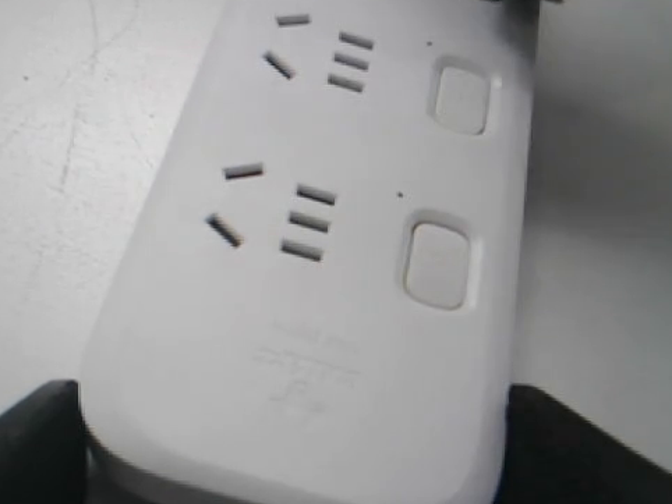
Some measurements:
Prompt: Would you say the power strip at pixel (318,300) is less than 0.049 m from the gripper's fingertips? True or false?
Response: true

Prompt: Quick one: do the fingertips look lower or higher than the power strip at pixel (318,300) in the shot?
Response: lower

